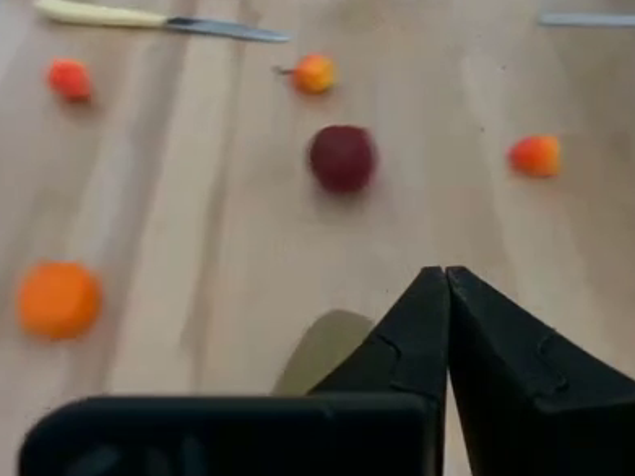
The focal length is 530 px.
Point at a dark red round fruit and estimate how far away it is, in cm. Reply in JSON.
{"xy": [343, 156], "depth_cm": 33.9}
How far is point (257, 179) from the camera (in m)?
0.368
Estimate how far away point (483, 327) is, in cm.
7.6
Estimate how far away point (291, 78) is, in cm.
43.6
